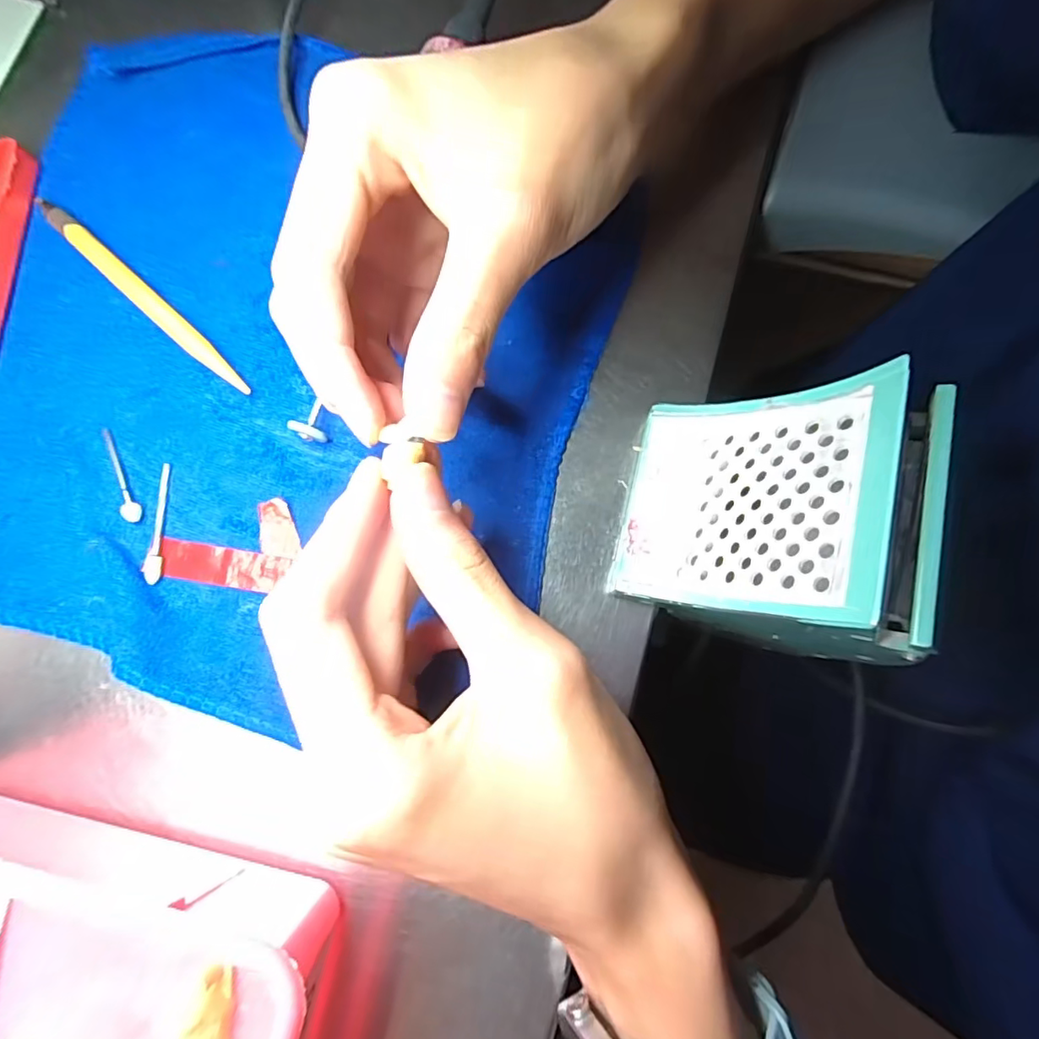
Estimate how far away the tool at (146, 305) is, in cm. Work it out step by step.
Edge pixels: (37, 200), (249, 393)
Physical span across the view ≈ 12.0 cm
Span in the image = √((249 − 37)² + (393 − 200)²) = 287 px
Focal length ≈ 570 px
Depth = focal length × physical span ÷ span in the image = 570 × 12.0 ÷ 287 = 23.8 cm
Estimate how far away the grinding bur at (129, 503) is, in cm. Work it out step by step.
Edge pixels: (102, 432), (140, 521)
Physical span across the view ≈ 3.8 cm
Span in the image = √((140 − 102)² + (521 − 432)²) = 97 px
Depth = focal length × physical span ÷ span in the image = 570 × 3.8 ÷ 97 = 22.3 cm
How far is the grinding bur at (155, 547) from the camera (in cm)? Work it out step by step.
Edge pixels: (164, 463), (154, 584)
Physical span across the view ≈ 4.6 cm
Span in the image = √((164 − 154)² + (584 − 463)²) = 121 px
Depth = focal length × physical span ÷ span in the image = 570 × 4.6 ÷ 121 = 21.7 cm
